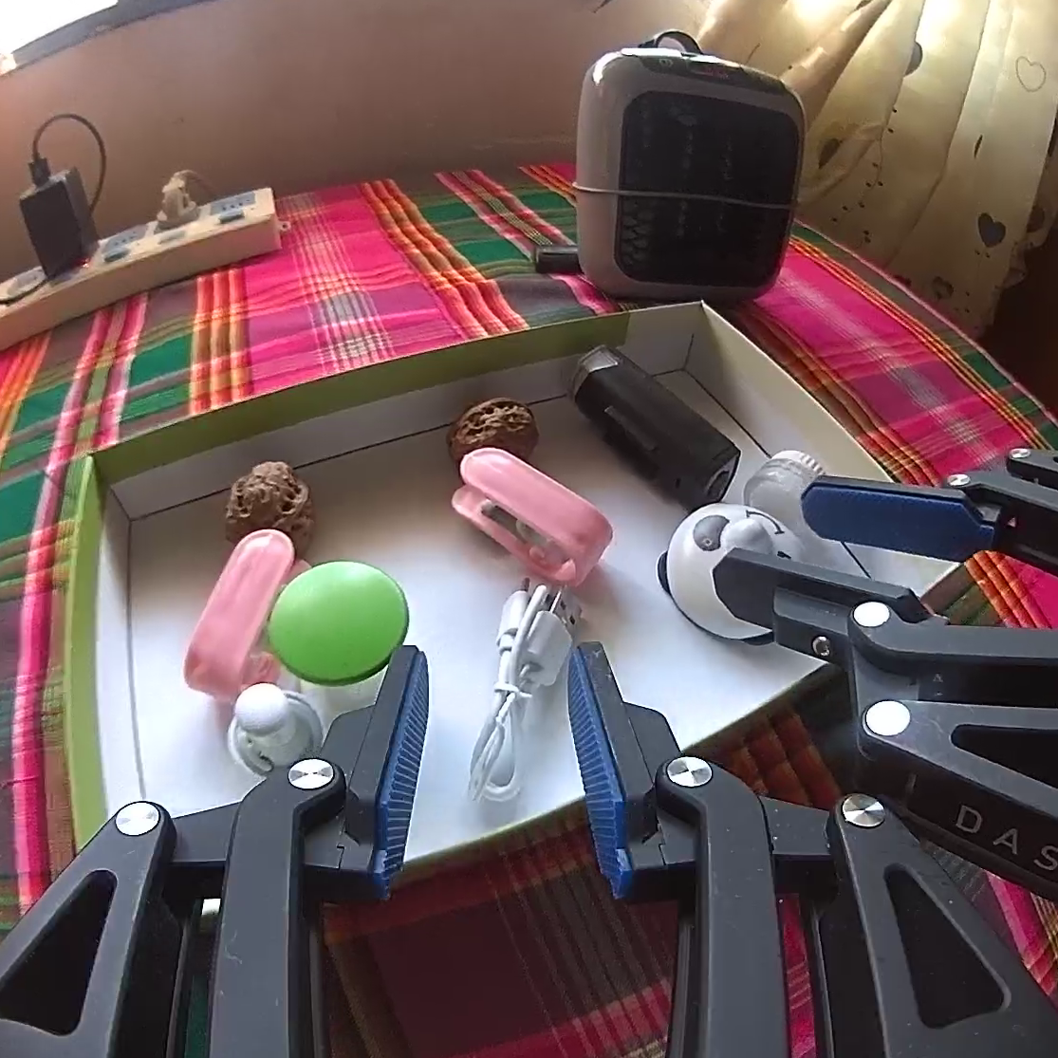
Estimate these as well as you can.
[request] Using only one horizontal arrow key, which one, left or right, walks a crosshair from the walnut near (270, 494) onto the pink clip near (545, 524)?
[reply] right
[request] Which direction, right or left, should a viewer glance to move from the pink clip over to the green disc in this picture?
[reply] left
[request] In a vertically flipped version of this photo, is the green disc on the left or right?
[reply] left
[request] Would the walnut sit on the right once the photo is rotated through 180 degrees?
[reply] yes
